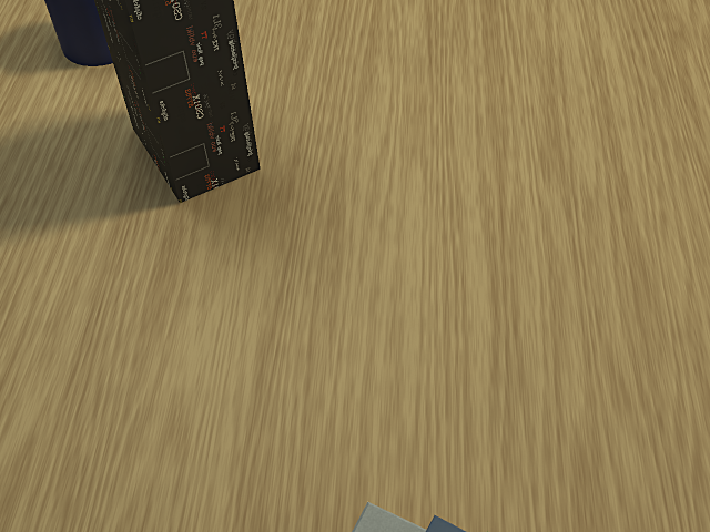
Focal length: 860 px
What's the distance to pixel (x=634, y=518) from the camera position? Tell me briefly.
44.7cm, roughly.
From this vantage point, how far off is pixel (x=162, y=94)? Answer in a sentence.
Pixel (x=162, y=94) sits about 52.6cm away.
Length of the straight line joining pixel (x=235, y=33) and pixel (x=162, y=94)? Tell me briefly.
About 5.9cm, straight-line.
Please give distance of pixel (x=250, y=69) from pixel (x=223, y=136). Tell me briefly.
Roughly 13.4cm.
What's the camera depth reading for pixel (x=235, y=33)? Tell me briefly.
Estimated at 52.4cm.
